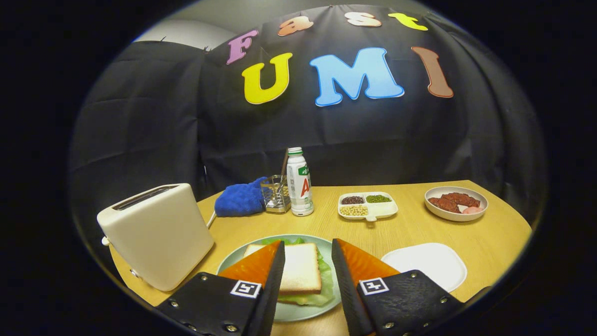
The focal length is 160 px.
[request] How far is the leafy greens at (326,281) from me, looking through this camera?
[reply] About 6 inches
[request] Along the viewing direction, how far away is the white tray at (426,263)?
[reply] About 6 inches
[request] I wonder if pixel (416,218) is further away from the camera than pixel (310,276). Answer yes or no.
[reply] Yes
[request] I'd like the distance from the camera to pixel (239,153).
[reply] About 34 inches
